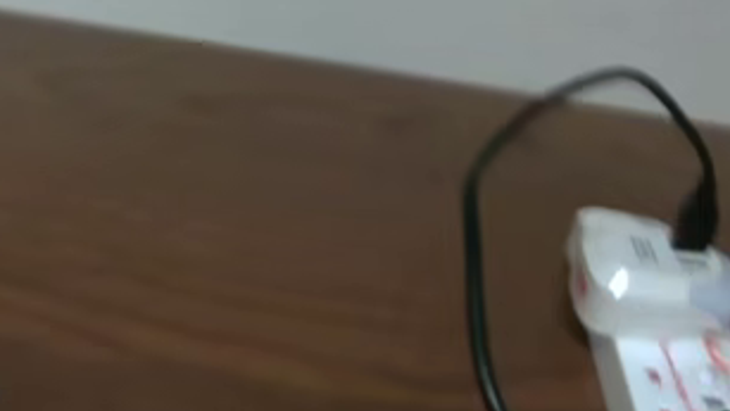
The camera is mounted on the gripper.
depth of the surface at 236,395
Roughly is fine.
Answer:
around 32 centimetres
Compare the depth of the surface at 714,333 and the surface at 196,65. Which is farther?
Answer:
the surface at 196,65
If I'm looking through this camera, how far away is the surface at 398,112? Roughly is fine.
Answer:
around 56 centimetres
